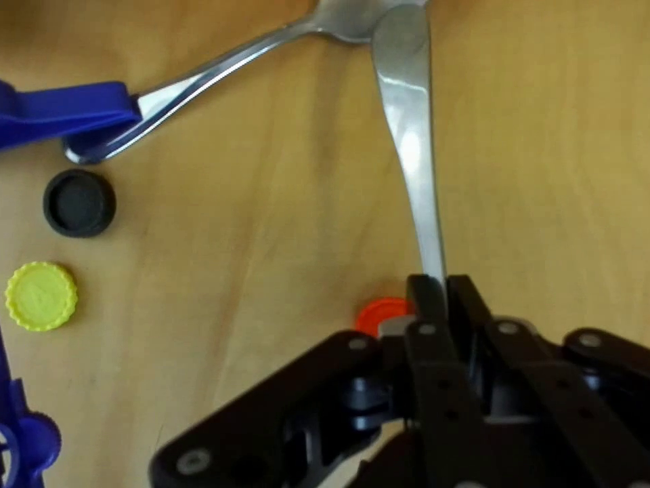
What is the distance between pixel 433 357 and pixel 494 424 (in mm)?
22

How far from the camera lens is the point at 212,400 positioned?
0.230m

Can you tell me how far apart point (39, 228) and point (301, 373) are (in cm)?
19.3

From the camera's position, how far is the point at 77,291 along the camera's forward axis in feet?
0.794

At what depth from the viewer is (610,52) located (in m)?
0.206

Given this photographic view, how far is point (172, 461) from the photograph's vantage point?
8.5 cm

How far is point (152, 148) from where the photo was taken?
238 millimetres

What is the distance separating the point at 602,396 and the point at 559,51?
15.8cm

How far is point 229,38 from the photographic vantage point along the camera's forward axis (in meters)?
0.234

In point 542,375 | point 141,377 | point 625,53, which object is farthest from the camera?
point 141,377

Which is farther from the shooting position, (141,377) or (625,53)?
(141,377)

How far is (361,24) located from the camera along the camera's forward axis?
0.712 feet

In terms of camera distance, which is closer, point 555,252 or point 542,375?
point 542,375

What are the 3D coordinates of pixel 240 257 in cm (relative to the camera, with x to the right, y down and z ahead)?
(-3.8, 0.6, 23.0)

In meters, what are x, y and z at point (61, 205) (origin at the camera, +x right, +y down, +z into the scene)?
(-0.122, -0.018, 0.238)

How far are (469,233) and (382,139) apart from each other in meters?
0.056

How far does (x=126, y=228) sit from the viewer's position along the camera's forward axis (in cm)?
23.9

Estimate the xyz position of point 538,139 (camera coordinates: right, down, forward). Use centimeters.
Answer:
(9.2, -4.5, 21.0)

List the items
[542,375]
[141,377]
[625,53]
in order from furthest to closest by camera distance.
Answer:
1. [141,377]
2. [625,53]
3. [542,375]

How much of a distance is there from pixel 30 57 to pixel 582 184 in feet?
0.868

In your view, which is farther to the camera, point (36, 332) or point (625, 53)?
point (36, 332)

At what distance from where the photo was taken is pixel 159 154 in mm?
238

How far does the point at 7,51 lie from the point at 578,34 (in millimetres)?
268
